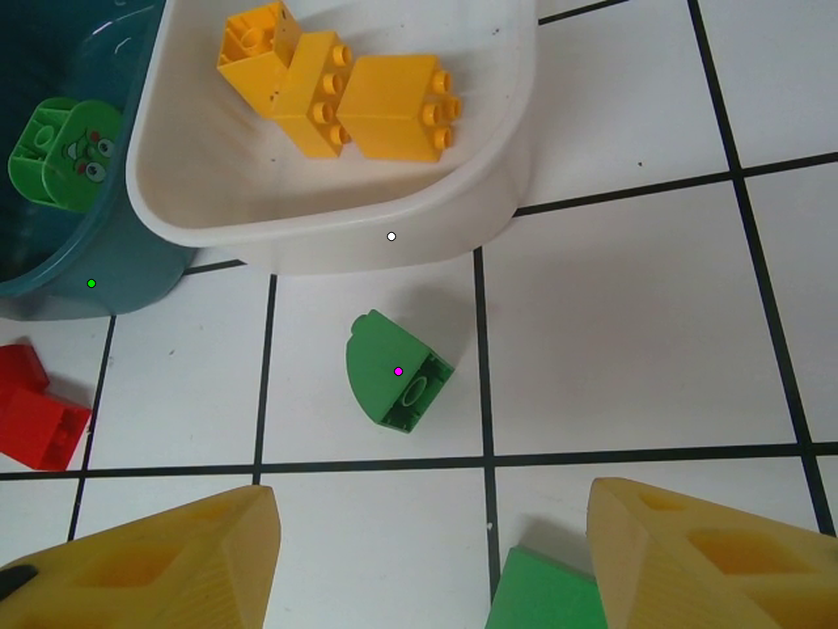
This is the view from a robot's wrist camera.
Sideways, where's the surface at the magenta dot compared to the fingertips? left by 0.009 meters
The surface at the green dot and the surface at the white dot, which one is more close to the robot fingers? the surface at the white dot
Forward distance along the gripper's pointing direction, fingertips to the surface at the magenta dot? about 0.083 meters
